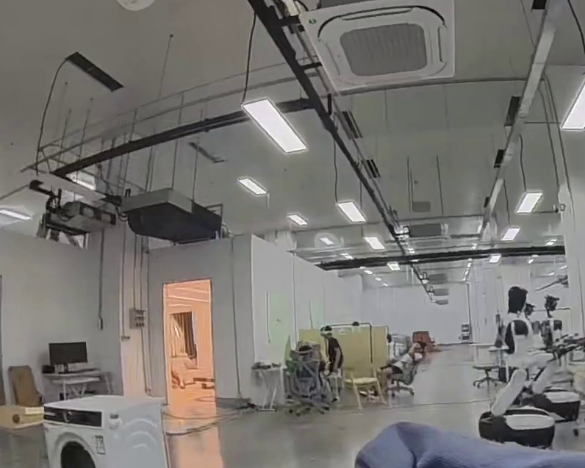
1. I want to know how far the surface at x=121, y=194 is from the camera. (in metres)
~7.57 metres
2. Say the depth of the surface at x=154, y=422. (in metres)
~2.45 metres
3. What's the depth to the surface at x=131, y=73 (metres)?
~6.17 metres
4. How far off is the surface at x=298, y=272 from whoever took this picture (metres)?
~8.80 metres
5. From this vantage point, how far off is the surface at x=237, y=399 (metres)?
~7.03 metres
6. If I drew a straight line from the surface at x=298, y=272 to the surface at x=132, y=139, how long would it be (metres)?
~4.28 metres
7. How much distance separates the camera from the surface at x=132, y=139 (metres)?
~7.56 metres
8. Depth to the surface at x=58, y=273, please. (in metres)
~6.87 metres
